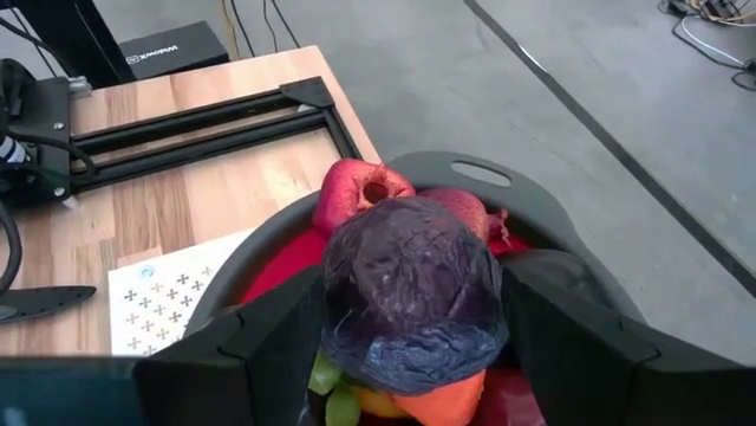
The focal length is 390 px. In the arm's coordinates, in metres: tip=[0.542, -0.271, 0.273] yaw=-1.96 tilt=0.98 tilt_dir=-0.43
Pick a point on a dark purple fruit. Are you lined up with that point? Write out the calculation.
Dark purple fruit: at (406, 284)
Going straight down, the gripper lands at: (416, 280)
Offset right in the image: about -0.004 m
Offset up in the image: about -0.006 m
Image right, in the arm's axes = (cos(yaw), sin(yaw)) = (cos(-1.96), sin(-1.96)) = (-0.379, -0.925)
Image up, in the arm's axes = (-sin(yaw), cos(yaw)) = (0.925, -0.379)
Move = offset right * image right + offset up * image up = -0.004 * (-0.379, -0.925) + (-0.006) * (0.925, -0.379) = (-0.004, 0.006) m
Goal = tip + move = (0.542, -0.271) + (-0.004, 0.006) = (0.538, -0.265) m
Distance to move = sqrt((-0.004)^2 + 0.006^2) = 0.007 m
Lined up (within 0.02 m)? 0.007 < 0.02, so yes
